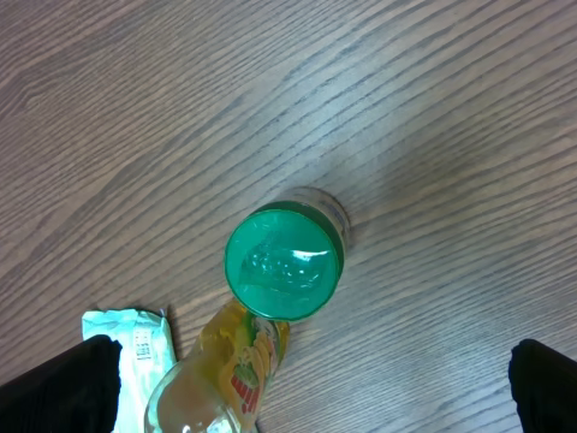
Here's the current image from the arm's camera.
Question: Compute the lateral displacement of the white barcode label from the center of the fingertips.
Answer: Left: 14.5 cm

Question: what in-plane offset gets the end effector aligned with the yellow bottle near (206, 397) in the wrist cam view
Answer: Left: 6.5 cm, down: 10.7 cm

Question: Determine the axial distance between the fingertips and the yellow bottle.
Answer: 7.8 cm

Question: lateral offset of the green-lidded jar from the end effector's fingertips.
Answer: Left: 2.1 cm

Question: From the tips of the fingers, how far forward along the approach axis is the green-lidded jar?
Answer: 11.3 cm

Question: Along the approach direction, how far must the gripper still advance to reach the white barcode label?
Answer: 16.7 cm

